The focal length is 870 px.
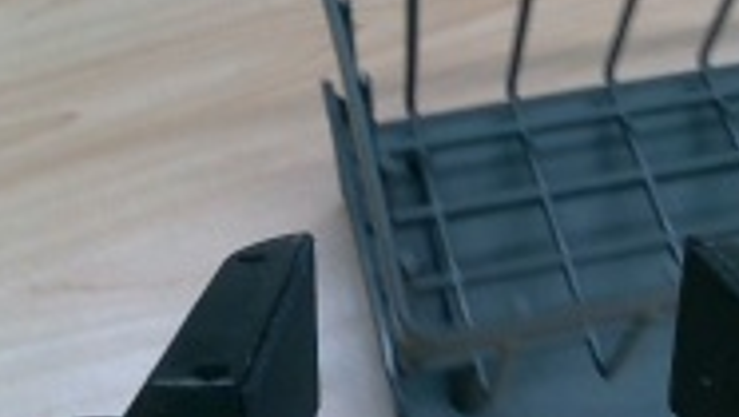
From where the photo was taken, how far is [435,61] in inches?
11.65

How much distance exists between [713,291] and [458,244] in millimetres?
155

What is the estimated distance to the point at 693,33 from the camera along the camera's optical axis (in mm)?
300

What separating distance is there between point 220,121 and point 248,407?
0.218 metres

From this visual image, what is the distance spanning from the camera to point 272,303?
0.287 ft

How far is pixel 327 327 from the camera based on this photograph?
244mm

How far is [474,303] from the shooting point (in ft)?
0.790

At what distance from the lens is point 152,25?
30.7 centimetres

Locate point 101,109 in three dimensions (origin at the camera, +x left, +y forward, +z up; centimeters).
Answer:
(8.7, 28.8, 3.2)

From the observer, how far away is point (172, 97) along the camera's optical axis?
29.0 centimetres

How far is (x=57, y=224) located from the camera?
0.869 ft

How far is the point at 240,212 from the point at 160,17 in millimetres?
86

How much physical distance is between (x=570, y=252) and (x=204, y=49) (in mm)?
143

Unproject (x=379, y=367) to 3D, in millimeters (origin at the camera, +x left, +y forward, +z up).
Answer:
(-3, 238, -44)

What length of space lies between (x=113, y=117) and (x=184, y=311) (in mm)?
77

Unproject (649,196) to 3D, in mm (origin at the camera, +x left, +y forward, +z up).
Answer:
(-83, 252, 3)

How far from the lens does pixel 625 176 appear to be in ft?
0.839
